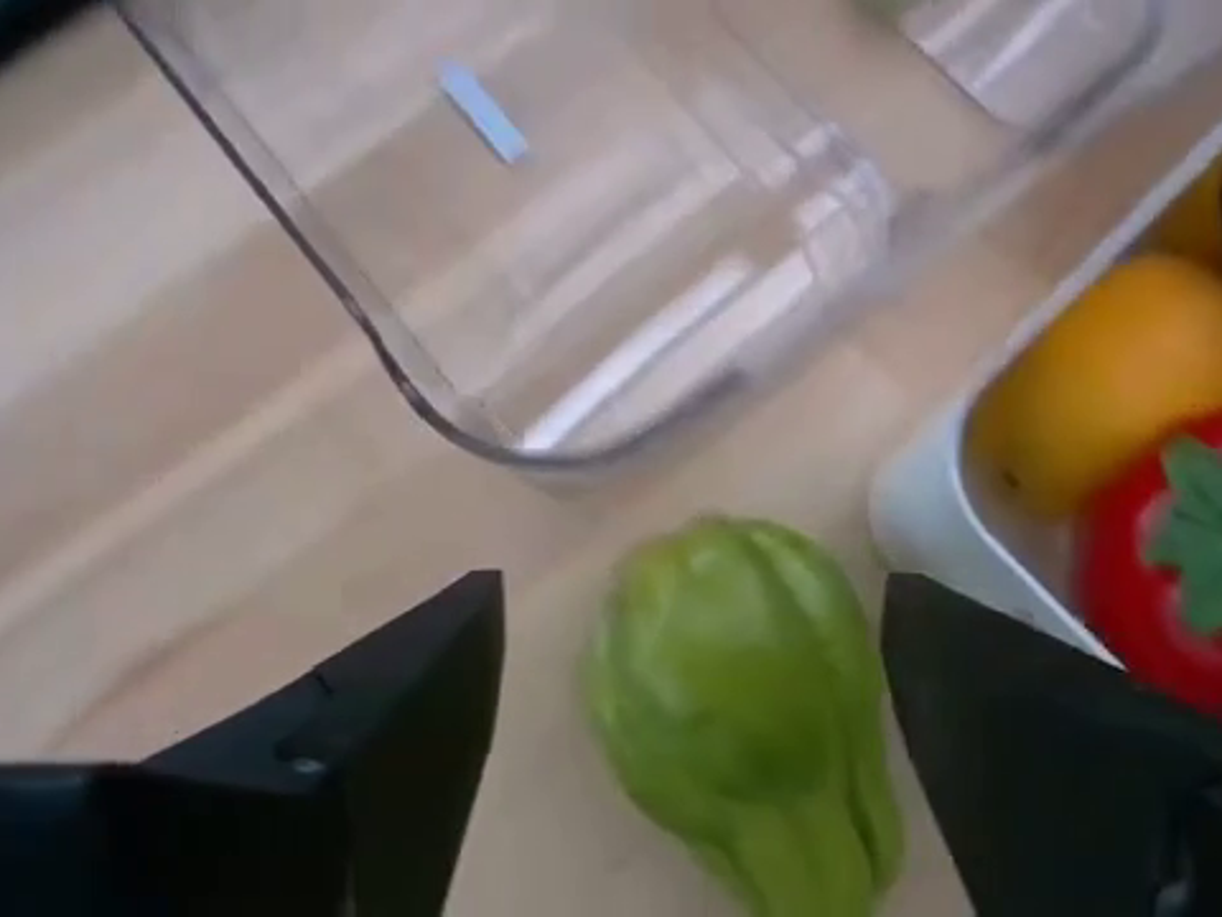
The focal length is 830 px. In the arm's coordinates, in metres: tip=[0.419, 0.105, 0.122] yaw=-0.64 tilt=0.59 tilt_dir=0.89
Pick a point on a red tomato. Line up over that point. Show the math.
Red tomato: at (1210, 625)
Going straight down, the gripper lands at: (629, 634)
Offset right in the image ~ 0.099 m
Offset up in the image ~ -0.001 m
Image right, in the arm's axes = (cos(yaw), sin(yaw)) = (cos(-0.64), sin(-0.64)) = (0.802, -0.597)
Image up, in the arm's axes = (-sin(yaw), cos(yaw)) = (0.597, 0.802)
Move = offset right * image right + offset up * image up = 0.099 * (0.802, -0.597) + (-0.001) * (0.597, 0.802) = (0.079, -0.060) m
Goal = tip + move = (0.419, 0.105) + (0.079, -0.060) = (0.498, 0.045) m
Length of the move = sqrt(0.079**2 + (-0.060)**2) = 0.099 m
Lined up before moving (within 0.02 m)? 0.099 >= 0.02, so no
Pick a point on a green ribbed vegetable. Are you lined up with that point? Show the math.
Green ribbed vegetable: at (734, 678)
Going straight down, the gripper lands at: (629, 634)
Offset right in the image ~ 0.022 m
Offset up in the image ~ -0.010 m
Image right, in the arm's axes = (cos(yaw), sin(yaw)) = (cos(-0.64), sin(-0.64)) = (0.802, -0.597)
Image up, in the arm's axes = (-sin(yaw), cos(yaw)) = (0.597, 0.802)
Move = offset right * image right + offset up * image up = 0.022 * (0.802, -0.597) + (-0.010) * (0.597, 0.802) = (0.012, -0.021) m
Goal = tip + move = (0.419, 0.105) + (0.012, -0.021) = (0.431, 0.084) m
Length of the move = sqrt(0.012**2 + (-0.021)**2) = 0.024 m
Lined up (within 0.02 m)? 0.024 >= 0.02, so no
